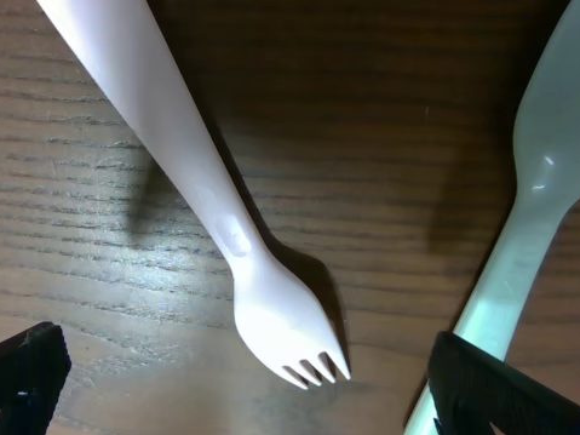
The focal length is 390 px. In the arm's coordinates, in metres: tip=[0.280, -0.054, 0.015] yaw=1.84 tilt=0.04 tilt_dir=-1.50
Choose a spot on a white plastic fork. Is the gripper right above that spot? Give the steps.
White plastic fork: pixel (107, 28)
Going straight down, the gripper lands at: (244, 302)
Gap right in the image ≈ -0.032 m
Gap up in the image ≈ 0.073 m
Image right, in the arm's axes = (cos(yaw), sin(yaw)) = (cos(1.84), sin(1.84)) = (-0.266, 0.964)
Image up, in the arm's axes = (-sin(yaw), cos(yaw)) = (-0.964, -0.266)
Move = gap right * image right + gap up * image up = -0.032 * (-0.266, 0.964) + 0.073 * (-0.964, -0.266) = (-0.062, -0.050) m
Target = tip + move = (0.280, -0.054) + (-0.062, -0.050) = (0.218, -0.104) m
Distance to move = sqrt((-0.062)^2 + (-0.050)^2) = 0.080 m
Lined up (within 0.02 m)? 0.080 >= 0.02, so no
